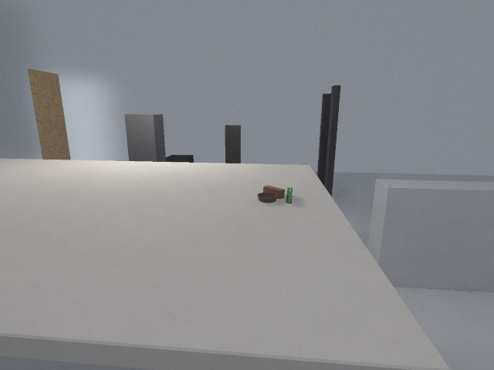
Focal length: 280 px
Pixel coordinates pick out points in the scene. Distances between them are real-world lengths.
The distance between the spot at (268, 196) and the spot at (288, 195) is 69 millimetres.
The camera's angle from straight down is 76°.
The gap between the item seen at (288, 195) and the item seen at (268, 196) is 23 millimetres.
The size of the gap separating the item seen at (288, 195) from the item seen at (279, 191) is 7 millimetres.
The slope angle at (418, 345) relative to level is 0°.
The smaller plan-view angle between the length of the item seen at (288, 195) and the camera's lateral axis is 80°.
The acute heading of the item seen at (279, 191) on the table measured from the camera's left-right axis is 46°.
